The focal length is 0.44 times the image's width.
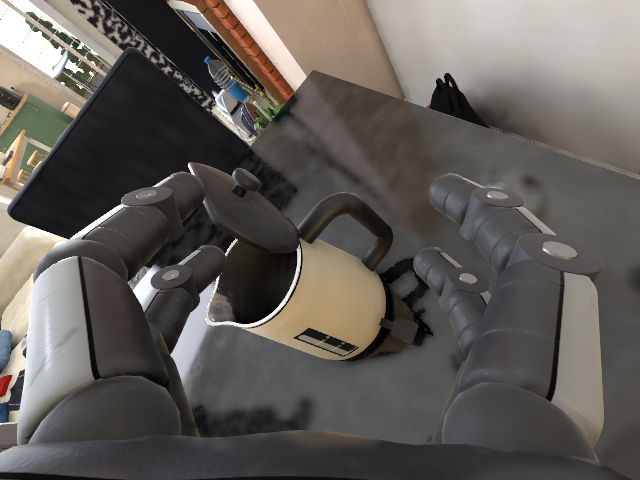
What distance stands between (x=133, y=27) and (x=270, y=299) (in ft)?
7.007

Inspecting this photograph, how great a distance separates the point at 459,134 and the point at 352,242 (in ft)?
0.789

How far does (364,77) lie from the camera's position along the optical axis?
51.06 inches

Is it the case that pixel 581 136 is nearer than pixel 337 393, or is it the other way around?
pixel 337 393

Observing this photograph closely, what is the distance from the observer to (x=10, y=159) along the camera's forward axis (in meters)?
4.076

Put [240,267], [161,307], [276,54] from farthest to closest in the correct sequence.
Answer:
[276,54], [240,267], [161,307]

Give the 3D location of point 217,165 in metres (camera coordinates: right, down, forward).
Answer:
(-0.284, -0.206, 0.818)

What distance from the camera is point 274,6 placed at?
965 mm

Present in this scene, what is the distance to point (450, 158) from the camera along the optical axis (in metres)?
0.460

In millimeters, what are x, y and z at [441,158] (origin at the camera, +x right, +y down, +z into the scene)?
(193, -129, 469)

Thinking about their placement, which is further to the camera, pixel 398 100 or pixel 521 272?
pixel 398 100

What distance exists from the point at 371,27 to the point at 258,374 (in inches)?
51.92

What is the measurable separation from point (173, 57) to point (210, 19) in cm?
77.5

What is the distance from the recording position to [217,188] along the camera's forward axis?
0.231 metres

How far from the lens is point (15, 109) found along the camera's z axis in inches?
211.91

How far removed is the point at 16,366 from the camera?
1869 millimetres

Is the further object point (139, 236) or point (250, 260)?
point (250, 260)

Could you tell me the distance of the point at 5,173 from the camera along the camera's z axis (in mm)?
3773

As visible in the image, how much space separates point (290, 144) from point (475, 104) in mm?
870

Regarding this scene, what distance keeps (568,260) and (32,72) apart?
8551 millimetres

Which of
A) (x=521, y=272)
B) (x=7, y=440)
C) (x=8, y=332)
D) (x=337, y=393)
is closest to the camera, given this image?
(x=521, y=272)

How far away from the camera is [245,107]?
1.593m

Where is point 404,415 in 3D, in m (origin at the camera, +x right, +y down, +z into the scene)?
(0.104, 0.215, 0.362)
